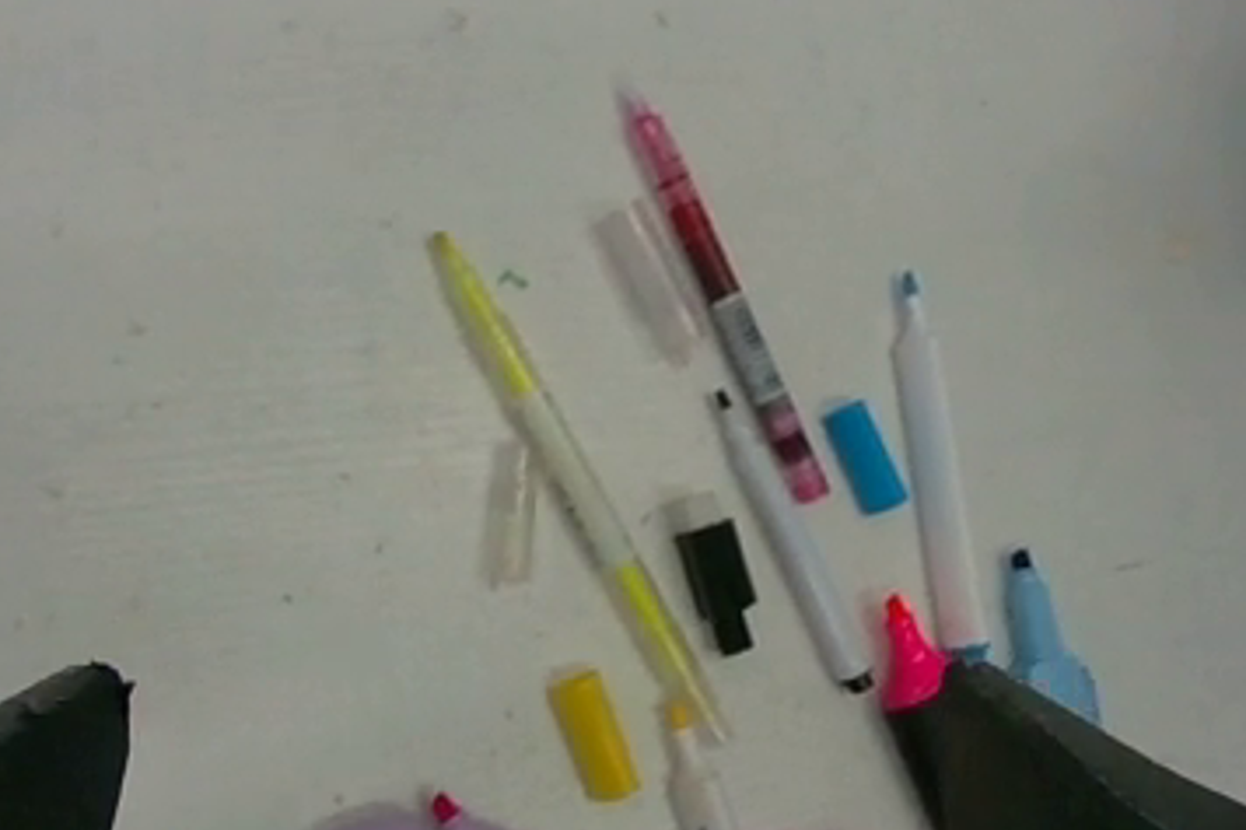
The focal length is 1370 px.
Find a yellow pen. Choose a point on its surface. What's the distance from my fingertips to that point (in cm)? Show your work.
Where the fingertips would meet: at (548, 691), depth ≈ 14.8 cm
Yellow pen: at (537, 418), depth ≈ 33.2 cm
Forward = object depth − fingertip depth = 33.2 − 14.8 = 18.4 cm
Right of the fingertips ≈ -1.3 cm
Down from the fingertips ≈ -3.6 cm
Total distance = √(forward² + right² + down²) = √(18.4² + (-1.3)² + (-3.6)²) = 18.8 cm
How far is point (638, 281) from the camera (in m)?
0.36
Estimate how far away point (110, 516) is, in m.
0.30
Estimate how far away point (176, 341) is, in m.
0.31
